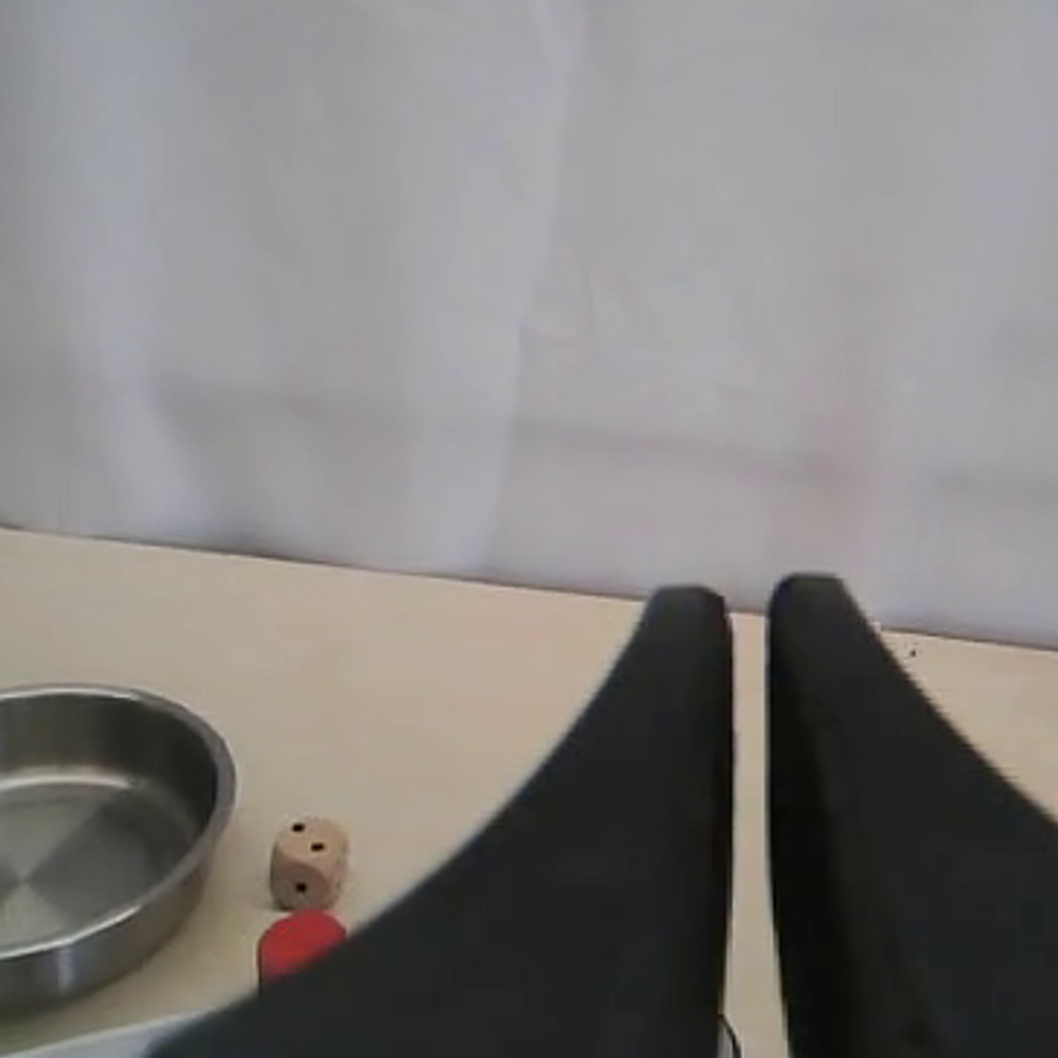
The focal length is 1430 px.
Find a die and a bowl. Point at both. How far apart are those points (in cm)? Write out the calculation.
Die: pixel (309, 847), depth ~ 64.7 cm
Bowl: pixel (1, 853), depth ~ 66.1 cm
Offset in the image plane ~ 14.4 cm
Depth offset = 66.1 - 64.7 = 1.4 cm
Distance = sqrt(offset in the image plane**2 + depth offset**2) = sqrt(14.4**2 + 1.4**2) = 14.5 cm
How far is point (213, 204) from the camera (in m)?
0.847
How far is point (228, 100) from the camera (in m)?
0.824
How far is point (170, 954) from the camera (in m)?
0.619
